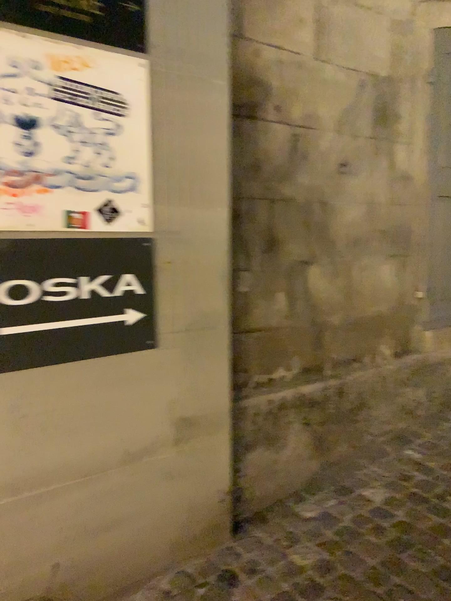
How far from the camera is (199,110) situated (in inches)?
72.1

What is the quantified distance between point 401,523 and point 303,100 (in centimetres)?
189

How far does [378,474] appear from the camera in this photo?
2463mm

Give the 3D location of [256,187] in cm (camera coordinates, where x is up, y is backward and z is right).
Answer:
(46, -215, 14)

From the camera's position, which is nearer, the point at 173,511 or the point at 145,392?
the point at 145,392

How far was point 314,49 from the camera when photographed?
225cm

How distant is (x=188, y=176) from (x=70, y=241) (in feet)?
1.66

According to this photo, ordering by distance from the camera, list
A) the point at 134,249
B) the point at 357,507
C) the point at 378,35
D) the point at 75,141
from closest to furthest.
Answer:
the point at 75,141, the point at 134,249, the point at 357,507, the point at 378,35

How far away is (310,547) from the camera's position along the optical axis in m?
2.01

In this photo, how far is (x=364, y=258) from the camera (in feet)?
8.53

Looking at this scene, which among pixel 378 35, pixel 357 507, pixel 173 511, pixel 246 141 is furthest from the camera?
pixel 378 35

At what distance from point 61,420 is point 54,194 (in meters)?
0.72

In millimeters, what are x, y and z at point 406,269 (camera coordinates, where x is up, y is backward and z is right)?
(136, -2832, 1035)

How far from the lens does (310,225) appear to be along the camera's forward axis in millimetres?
2352

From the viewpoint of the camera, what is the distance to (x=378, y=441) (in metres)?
2.73

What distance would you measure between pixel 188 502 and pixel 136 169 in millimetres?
1293

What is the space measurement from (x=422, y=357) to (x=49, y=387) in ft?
7.32

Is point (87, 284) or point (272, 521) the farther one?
point (272, 521)

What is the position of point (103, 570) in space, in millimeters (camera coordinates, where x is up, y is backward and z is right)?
(-987, -1775, -432)

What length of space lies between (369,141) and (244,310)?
1123 mm

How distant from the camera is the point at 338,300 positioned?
8.23 ft

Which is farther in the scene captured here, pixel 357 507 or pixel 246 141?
pixel 357 507

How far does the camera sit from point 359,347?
2.64m
